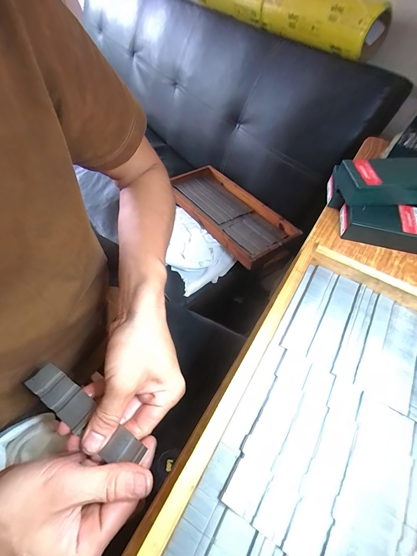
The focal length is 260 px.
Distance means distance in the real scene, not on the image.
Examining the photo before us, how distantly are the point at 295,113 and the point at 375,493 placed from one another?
75.6 centimetres

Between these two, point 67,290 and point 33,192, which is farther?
point 67,290

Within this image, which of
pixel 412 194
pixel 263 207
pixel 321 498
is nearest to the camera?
pixel 321 498

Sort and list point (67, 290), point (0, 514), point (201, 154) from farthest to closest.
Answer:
point (201, 154), point (67, 290), point (0, 514)

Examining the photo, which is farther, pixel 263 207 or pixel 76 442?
pixel 263 207

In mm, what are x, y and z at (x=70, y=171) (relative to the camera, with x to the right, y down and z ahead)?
(-127, -98, 236)

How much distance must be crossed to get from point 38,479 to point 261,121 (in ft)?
2.928

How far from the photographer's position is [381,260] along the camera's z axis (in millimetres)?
338

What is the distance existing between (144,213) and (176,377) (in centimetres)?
19.9

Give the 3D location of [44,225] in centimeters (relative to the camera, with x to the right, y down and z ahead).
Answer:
(-15.3, -4.9, 23.8)

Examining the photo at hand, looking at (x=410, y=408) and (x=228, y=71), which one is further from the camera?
(x=228, y=71)

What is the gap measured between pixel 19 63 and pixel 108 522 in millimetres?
336

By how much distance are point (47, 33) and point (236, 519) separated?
1.257ft

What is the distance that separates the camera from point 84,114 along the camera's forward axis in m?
0.243

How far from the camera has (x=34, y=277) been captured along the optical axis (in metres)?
0.251

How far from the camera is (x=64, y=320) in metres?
0.289

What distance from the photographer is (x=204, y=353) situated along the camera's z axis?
0.519 meters

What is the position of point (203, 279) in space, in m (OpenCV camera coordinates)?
(-0.015, 0.004, 0.733)

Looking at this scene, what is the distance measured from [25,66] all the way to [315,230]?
344 millimetres

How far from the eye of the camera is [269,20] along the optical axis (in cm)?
75.3

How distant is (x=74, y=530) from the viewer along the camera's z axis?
0.596ft

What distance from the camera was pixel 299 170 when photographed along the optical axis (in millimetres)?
730

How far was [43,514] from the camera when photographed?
17.0cm
